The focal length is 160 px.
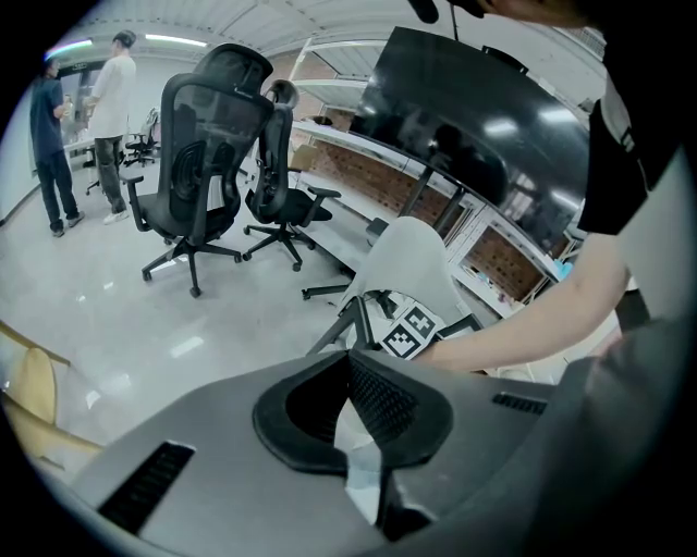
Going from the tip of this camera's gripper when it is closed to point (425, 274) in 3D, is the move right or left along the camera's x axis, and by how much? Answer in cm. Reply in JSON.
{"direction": "right", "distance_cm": 28.6}

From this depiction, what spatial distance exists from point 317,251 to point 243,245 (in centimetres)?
66.4

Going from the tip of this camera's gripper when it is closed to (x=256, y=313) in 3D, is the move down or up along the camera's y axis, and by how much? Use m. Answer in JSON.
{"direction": "down", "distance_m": 0.177}

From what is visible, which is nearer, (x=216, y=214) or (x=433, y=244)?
(x=433, y=244)

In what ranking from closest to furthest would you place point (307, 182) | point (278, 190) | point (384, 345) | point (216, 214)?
1. point (384, 345)
2. point (216, 214)
3. point (278, 190)
4. point (307, 182)

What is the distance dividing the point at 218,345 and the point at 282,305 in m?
0.430

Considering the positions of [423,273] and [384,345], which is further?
[423,273]

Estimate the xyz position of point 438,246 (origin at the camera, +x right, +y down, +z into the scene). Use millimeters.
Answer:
(337, -101, 554)

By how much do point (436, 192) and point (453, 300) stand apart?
4.211 feet

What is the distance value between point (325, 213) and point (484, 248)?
1489 mm

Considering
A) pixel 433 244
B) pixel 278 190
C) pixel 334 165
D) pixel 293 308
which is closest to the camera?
pixel 433 244

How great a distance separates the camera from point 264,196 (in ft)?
2.954

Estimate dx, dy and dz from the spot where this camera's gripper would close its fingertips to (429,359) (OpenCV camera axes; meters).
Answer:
(0.130, 0.089, 0.128)

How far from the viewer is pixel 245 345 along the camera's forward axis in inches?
28.12

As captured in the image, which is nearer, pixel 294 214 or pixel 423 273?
pixel 423 273

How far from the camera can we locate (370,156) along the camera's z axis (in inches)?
59.82

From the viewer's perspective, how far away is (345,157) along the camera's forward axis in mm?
1665

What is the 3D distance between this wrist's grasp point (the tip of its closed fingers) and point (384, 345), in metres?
0.195

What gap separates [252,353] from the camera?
70.3cm

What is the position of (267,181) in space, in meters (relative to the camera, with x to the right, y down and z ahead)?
(-0.483, -0.569, 0.875)

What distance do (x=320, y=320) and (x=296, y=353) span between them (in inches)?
10.43

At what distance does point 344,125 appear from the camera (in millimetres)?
1475

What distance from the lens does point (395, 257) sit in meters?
0.521

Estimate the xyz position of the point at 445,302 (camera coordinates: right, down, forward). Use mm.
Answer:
(380, 112, 568)

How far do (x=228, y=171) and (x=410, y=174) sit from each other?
1489 mm

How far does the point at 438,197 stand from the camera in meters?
1.369

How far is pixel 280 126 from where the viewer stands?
59.5 centimetres
